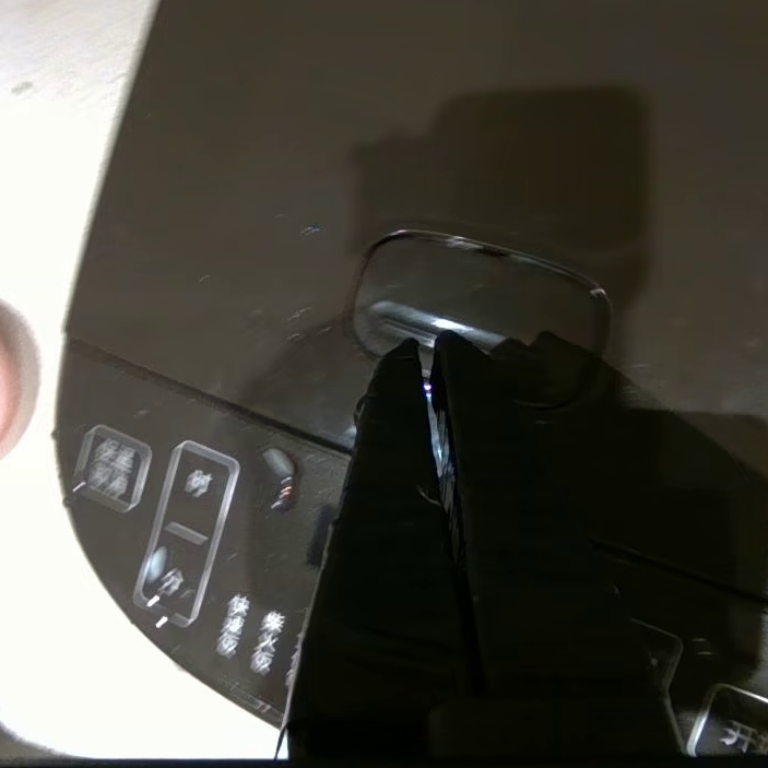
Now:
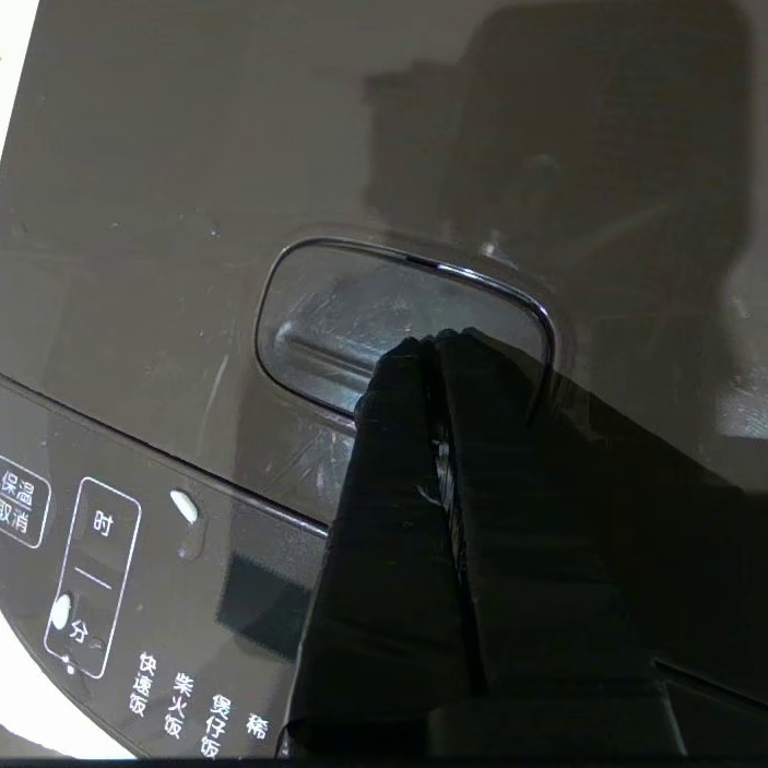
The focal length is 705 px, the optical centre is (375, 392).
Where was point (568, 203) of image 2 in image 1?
[590, 212]
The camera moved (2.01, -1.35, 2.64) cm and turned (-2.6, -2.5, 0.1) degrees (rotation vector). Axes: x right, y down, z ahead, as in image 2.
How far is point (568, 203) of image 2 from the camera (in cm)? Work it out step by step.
In image 1: (590, 212)
Lens distortion: small
Corrected for the turn = (590, 212) rotated by (2.6, 2.5, -0.1) degrees = (627, 174)
Shift in x = 627 - 568 = 59 px
Pixels from centre = 627 - 375 = 252 px
Depth = (focal length × move right - pixels from centre × move ahead) / shift = (705 × 2.01 - 252 × 2.64) / 59 = (1417.05 - 665.28) / 59 = 751.77 / 59 = 12.7 cm
